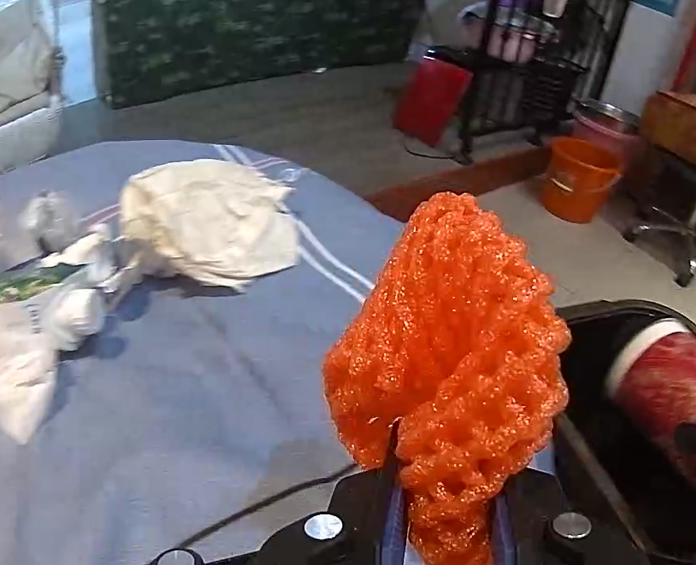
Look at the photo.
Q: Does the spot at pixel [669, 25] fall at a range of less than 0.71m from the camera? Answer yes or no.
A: no
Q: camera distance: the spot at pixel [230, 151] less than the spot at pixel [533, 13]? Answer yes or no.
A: yes
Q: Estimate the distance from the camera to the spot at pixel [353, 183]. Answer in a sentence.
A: The spot at pixel [353, 183] sits 1.49m from the camera.
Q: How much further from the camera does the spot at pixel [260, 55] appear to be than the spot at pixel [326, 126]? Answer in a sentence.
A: The spot at pixel [260, 55] sits deeper in the scene than the spot at pixel [326, 126], by 0.41m.
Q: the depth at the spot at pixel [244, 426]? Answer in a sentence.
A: Seen from the camera, the spot at pixel [244, 426] lies at a depth of 0.23m.
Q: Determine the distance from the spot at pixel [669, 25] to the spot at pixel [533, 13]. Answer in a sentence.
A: Between the spot at pixel [669, 25] and the spot at pixel [533, 13], the distance is 0.85m.
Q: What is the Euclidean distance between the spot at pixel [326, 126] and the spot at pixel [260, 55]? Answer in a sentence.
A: The spot at pixel [326, 126] and the spot at pixel [260, 55] sit about 0.78m from each other.
